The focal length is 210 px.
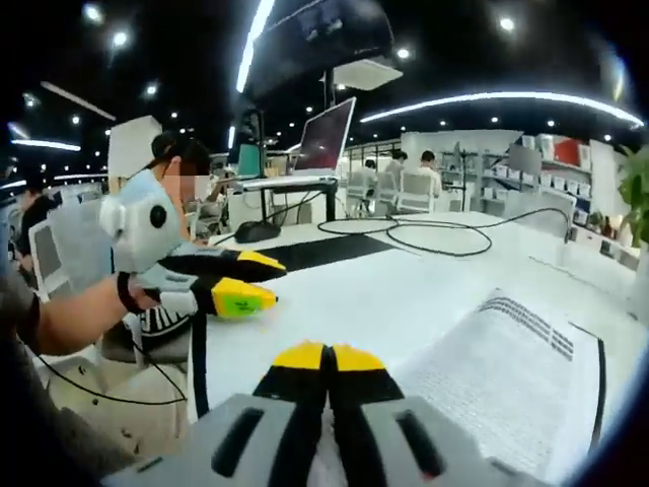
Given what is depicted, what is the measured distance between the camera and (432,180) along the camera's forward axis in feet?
7.97

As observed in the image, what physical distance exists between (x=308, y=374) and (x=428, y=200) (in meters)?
2.86

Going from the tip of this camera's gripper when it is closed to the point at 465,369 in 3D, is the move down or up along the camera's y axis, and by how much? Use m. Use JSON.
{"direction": "down", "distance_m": 0.029}

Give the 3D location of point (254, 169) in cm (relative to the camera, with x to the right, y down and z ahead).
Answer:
(-58.5, -58.4, 151.0)

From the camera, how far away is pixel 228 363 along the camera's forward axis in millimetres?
119

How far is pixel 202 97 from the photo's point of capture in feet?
9.27

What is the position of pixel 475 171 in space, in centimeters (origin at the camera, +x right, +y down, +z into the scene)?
(370.4, -186.2, 426.2)

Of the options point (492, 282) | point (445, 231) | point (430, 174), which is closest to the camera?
point (492, 282)

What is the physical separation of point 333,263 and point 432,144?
6.24m

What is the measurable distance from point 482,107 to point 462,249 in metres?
5.15

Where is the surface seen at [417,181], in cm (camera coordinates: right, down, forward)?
(116.7, -85.1, 257.2)

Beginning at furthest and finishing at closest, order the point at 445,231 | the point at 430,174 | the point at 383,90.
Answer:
1. the point at 383,90
2. the point at 430,174
3. the point at 445,231

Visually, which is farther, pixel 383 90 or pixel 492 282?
pixel 383 90

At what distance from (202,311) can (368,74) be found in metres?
3.57

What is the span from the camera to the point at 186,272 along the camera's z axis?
0.18m

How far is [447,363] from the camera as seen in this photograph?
0.11m

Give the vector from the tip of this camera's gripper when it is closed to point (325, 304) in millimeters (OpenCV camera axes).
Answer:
(-16, 3, 74)

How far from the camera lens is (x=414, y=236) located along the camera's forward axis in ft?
1.44

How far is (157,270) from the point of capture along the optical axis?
0.493ft

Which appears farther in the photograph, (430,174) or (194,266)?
(430,174)

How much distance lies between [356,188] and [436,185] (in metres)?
2.09

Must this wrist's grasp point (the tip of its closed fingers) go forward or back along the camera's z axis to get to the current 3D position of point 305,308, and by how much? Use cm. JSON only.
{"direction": "forward", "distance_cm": 6.7}

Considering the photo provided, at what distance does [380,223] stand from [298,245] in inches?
10.67

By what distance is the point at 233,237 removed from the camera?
1.427ft

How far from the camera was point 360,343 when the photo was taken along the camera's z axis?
148mm

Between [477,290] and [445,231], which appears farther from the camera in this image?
[445,231]

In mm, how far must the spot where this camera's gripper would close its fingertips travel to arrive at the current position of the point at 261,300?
68
